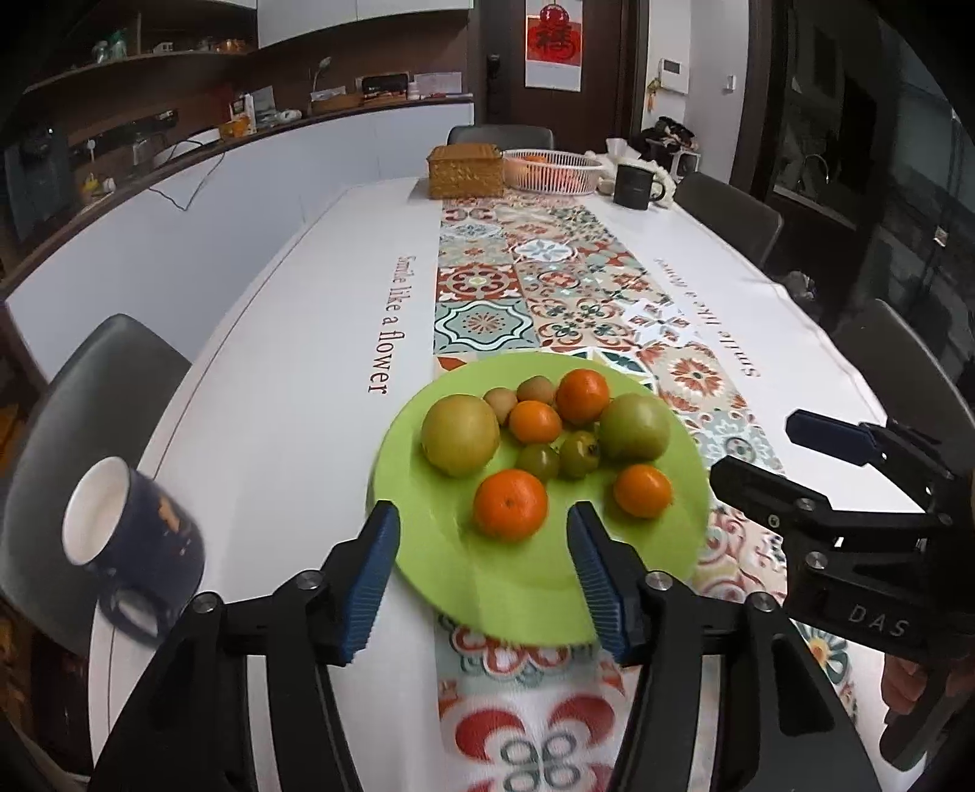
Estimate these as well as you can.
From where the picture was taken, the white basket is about 668 millimeters away.
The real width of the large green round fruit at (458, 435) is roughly 49 millimeters.
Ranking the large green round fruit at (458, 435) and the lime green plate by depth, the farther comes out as the large green round fruit.
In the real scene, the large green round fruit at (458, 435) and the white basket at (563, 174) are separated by 718 millimeters, point to point.
